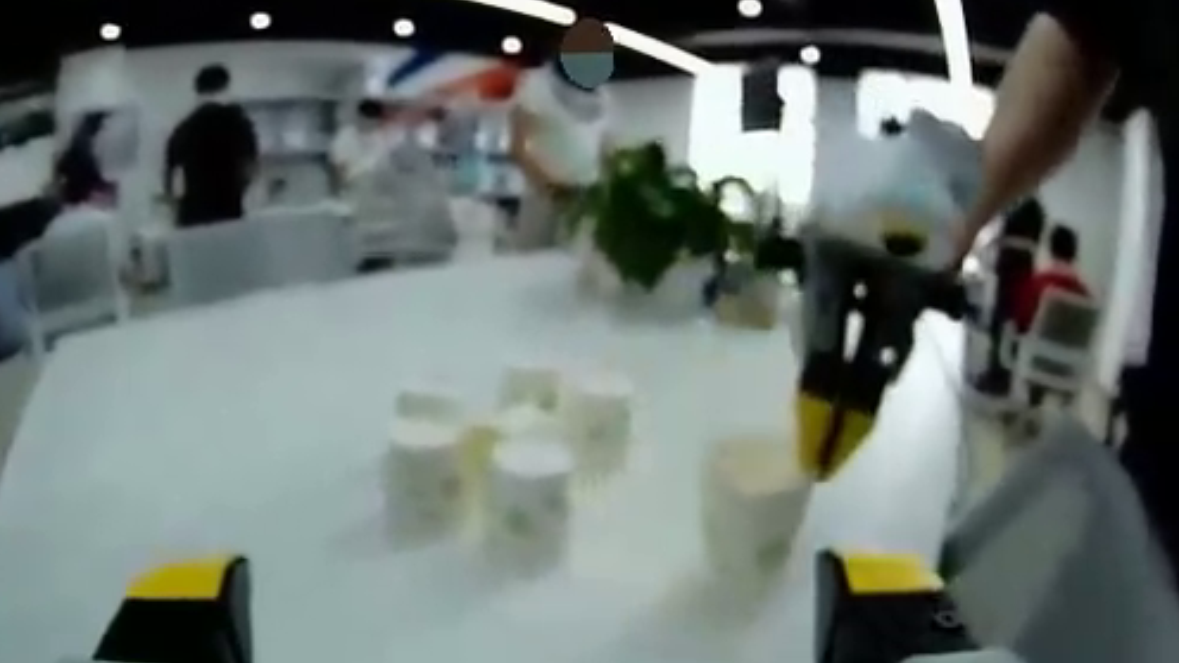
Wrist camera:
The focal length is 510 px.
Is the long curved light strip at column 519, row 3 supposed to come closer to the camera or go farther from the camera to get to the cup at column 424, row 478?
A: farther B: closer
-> B: closer
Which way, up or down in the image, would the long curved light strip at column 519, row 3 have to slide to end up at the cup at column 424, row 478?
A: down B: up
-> A: down
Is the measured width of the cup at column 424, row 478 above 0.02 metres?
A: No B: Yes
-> B: Yes
